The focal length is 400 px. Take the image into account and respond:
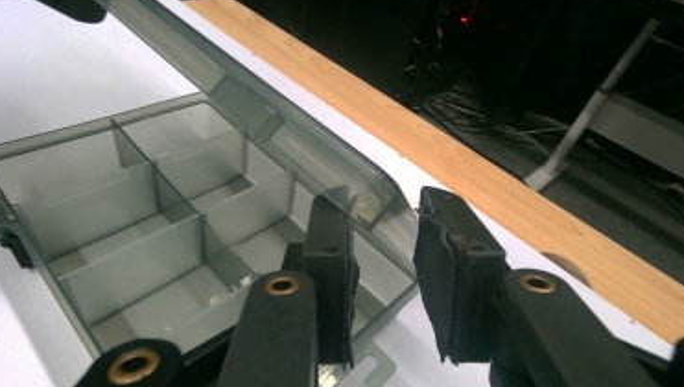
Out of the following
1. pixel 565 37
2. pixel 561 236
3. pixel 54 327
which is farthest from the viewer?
pixel 565 37

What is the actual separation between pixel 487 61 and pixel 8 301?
1.776 m

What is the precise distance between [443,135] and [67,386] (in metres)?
0.362

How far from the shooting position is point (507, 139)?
5.705ft

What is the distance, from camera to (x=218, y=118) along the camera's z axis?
280mm

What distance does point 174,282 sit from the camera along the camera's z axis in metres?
0.217

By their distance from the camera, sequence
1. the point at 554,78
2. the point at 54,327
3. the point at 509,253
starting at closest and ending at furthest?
1. the point at 54,327
2. the point at 509,253
3. the point at 554,78

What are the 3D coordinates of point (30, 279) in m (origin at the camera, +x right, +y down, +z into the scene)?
(-0.158, 0.044, 0.205)

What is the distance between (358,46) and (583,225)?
1294mm

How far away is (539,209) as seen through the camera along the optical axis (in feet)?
1.181

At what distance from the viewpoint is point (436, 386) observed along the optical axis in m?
0.205

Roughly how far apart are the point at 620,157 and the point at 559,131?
0.277 m

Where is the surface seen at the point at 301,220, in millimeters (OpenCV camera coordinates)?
(-26, 17, 262)

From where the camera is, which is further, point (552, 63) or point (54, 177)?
point (552, 63)

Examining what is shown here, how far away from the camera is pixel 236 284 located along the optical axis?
20.7cm

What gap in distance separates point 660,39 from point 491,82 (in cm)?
54.3

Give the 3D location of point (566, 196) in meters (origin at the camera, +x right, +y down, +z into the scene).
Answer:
(0.865, 0.010, 1.517)

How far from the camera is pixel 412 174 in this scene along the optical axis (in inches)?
12.90

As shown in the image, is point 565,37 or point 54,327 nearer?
point 54,327

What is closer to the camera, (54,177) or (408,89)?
(54,177)

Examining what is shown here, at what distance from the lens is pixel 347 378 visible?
164 millimetres

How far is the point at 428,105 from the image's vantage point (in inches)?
70.90

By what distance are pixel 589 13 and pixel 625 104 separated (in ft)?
1.369
